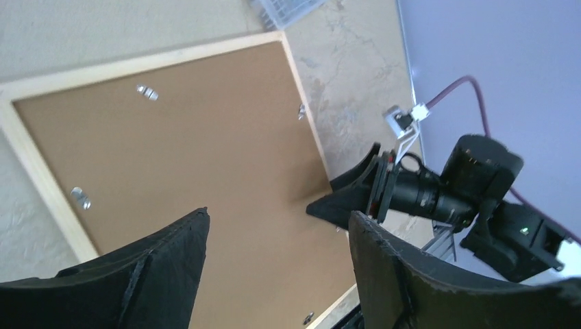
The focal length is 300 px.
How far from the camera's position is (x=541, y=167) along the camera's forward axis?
1.879ft

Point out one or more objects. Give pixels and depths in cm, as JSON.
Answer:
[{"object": "board", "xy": [206, 151], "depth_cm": 37.3}]

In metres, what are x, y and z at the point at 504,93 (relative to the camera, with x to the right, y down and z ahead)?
(0.420, -0.147, 0.584)

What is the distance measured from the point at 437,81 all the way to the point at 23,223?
0.754m

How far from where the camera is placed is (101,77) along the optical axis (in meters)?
0.303

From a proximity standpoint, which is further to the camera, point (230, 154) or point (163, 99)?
point (230, 154)

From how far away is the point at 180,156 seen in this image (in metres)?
0.354

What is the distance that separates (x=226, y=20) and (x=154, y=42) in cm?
10.3

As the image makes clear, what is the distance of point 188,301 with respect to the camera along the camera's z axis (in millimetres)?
115

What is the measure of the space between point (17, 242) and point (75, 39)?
0.661 feet

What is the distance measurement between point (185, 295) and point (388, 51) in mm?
628

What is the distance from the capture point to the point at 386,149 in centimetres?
60.6

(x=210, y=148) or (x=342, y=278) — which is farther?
(x=342, y=278)

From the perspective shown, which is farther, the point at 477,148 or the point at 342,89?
the point at 342,89

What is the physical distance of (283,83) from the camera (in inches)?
17.60

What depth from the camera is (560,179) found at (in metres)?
0.556

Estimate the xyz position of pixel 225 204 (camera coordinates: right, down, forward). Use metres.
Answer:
(-0.092, 0.049, 0.388)

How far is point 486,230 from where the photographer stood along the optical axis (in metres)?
0.333
